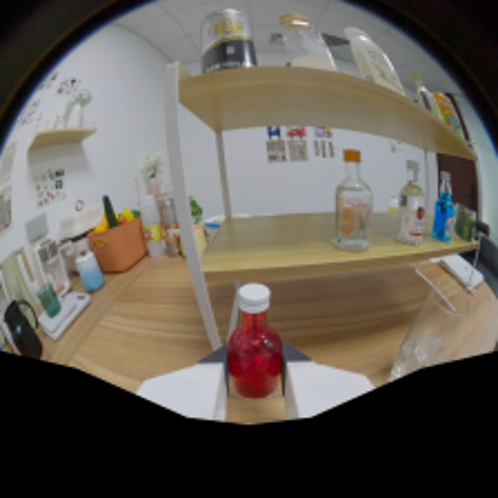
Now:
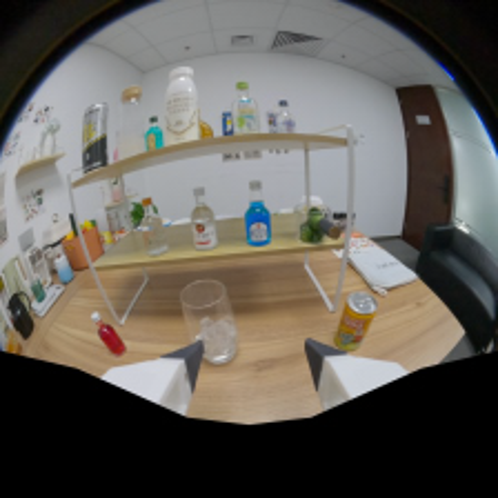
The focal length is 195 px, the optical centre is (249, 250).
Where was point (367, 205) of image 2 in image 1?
hidden
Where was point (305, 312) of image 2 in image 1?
[442, 315]
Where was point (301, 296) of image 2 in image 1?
[432, 301]
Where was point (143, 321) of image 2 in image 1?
hidden
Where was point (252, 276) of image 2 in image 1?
[379, 284]
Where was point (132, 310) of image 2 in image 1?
hidden
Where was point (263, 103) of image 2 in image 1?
hidden
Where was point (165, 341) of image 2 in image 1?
hidden
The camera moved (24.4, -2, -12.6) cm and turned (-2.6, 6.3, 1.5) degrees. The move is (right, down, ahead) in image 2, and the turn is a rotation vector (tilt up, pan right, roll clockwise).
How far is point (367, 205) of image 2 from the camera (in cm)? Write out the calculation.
Match in image 1: hidden, so can't triangulate
Estimated depth ≈ 216.4 cm
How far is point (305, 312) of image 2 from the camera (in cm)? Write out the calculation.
Match in image 1: (442, 315)
Lens distortion: too large to triangulate
Estimated depth ≈ 37.7 cm
